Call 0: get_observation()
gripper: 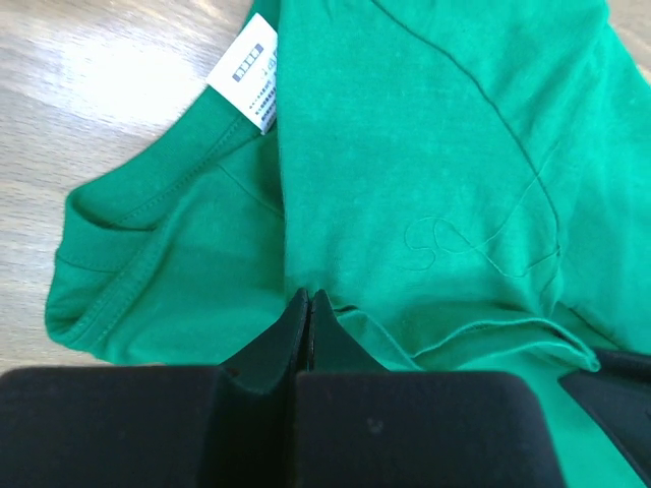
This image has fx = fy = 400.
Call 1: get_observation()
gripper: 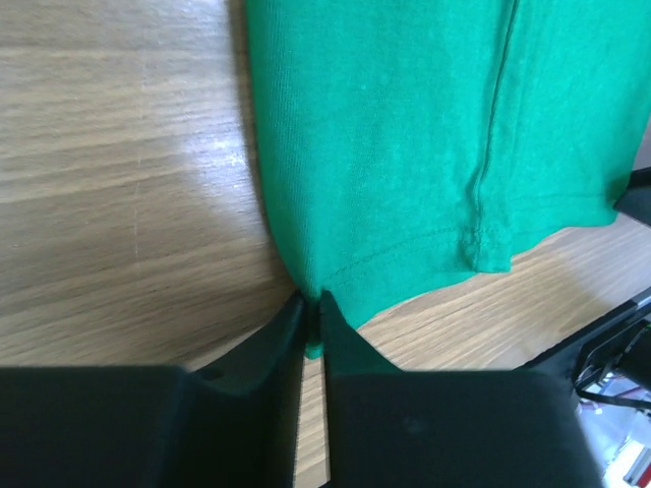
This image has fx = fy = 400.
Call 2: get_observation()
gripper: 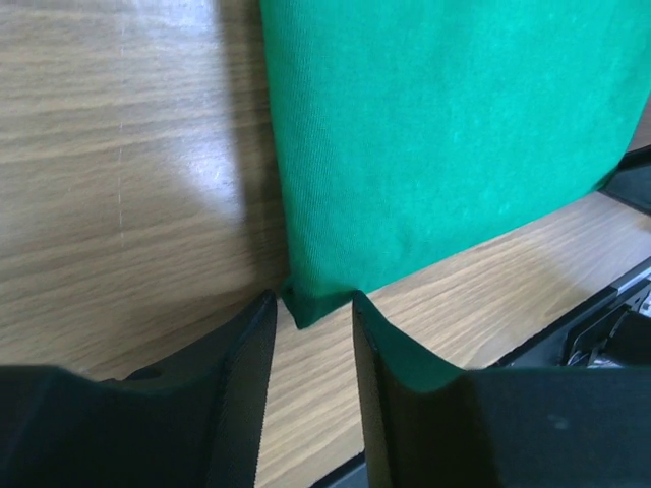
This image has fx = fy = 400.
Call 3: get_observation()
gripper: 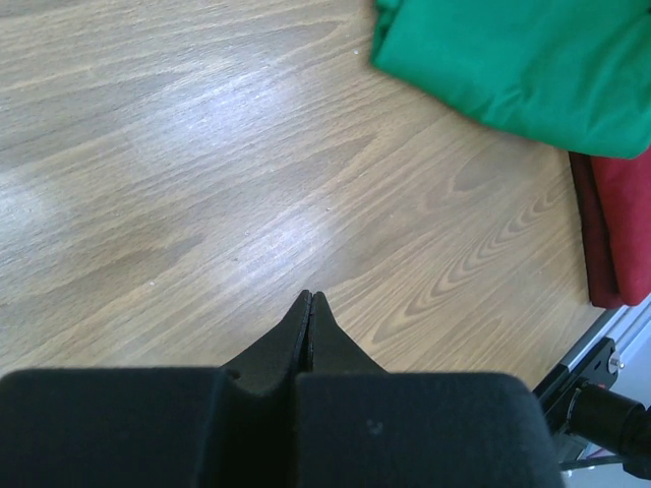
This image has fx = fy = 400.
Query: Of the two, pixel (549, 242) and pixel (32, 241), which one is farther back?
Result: Pixel (549, 242) is the more distant one.
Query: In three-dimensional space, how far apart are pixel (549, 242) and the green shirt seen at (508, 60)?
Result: My estimate is 204mm.
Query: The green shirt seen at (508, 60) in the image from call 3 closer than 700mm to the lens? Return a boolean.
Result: True
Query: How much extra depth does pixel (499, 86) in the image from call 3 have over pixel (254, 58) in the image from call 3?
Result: Looks like 62mm.
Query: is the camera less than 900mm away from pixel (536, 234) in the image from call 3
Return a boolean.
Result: True
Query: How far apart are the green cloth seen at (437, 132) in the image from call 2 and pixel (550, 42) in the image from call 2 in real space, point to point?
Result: ~74mm
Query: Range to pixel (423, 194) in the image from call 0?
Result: Close to 183mm.
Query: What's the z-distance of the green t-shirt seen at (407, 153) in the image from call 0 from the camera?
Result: That's 176mm.
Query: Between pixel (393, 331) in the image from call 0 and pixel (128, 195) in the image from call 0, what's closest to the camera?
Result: Pixel (128, 195) in the image from call 0 is nearer the lens.
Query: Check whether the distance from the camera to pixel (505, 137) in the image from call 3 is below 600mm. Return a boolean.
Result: True
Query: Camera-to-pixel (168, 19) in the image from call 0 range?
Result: It's about 148mm away.
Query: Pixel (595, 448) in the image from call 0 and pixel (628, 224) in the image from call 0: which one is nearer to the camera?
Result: Closer: pixel (628, 224) in the image from call 0
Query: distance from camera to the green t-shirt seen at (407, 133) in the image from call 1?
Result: Somewhere near 140mm.
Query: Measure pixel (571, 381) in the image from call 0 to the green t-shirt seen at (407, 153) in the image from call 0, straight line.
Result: Roughly 140mm in a straight line.
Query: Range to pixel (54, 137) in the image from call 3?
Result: The depth is 179mm.
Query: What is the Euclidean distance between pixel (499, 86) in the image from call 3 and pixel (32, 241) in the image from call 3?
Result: Best guess: 300mm.
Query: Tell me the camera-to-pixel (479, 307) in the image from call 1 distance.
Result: Estimated at 233mm.
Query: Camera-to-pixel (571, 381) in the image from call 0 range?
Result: Approximately 197mm.
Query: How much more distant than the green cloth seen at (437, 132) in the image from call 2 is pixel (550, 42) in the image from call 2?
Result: Around 22mm, I think.
